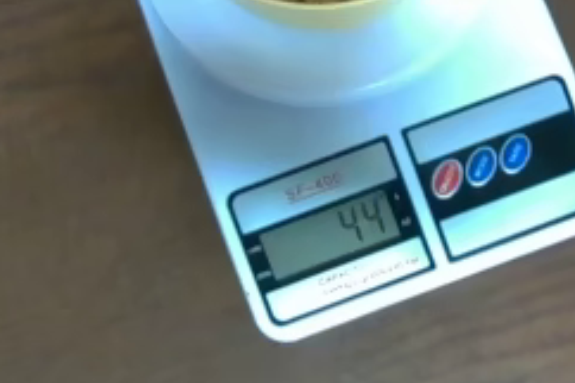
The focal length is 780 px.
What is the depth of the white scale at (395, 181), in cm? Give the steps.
Real size: about 15.1 cm
Edge pixels: (185, 130), (543, 1)
Apparent size = sqrt((543 - 185)^2 + (130 - 1)^2) = 381 px
Distance = focal length * real size / apparent size = 780 * 15.1 / 381 = 30.9 cm
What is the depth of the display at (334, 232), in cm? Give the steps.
Real size: about 5.1 cm
Edge pixels: (269, 256), (391, 212)
Apparent size = sqrt((391 - 269)^2 + (256 - 212)^2) = 130 px
Distance = focal length * real size / apparent size = 780 * 5.1 / 130 = 30.6 cm
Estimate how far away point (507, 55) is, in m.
0.30
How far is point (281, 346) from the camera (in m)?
0.32
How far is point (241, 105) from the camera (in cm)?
30.2
